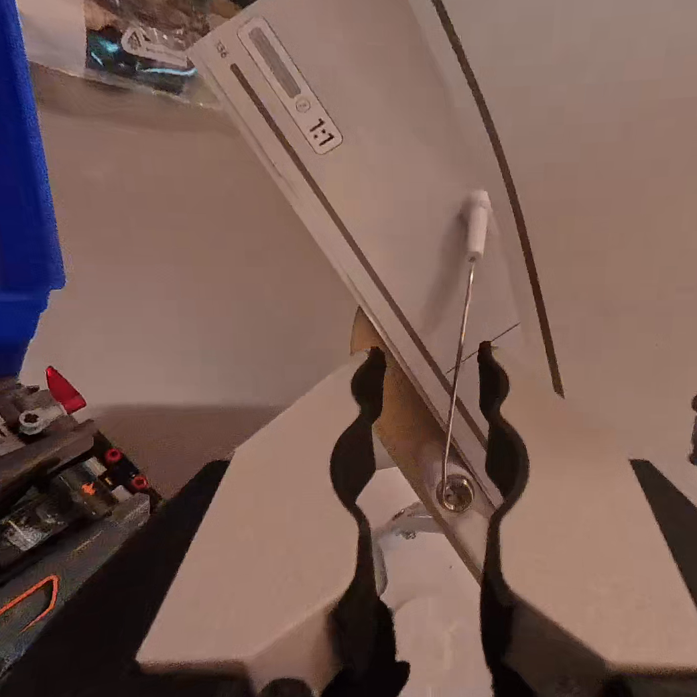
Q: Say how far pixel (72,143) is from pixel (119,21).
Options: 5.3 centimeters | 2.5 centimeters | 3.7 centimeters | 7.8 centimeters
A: 7.8 centimeters
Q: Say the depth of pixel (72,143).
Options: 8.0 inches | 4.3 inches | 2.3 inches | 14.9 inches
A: 14.9 inches
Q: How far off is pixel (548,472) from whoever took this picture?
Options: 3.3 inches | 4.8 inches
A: 3.3 inches
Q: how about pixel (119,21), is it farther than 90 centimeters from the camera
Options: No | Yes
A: No
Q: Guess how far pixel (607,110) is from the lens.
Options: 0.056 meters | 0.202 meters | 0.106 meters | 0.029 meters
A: 0.106 meters
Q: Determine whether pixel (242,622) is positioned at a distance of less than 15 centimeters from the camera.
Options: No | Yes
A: Yes
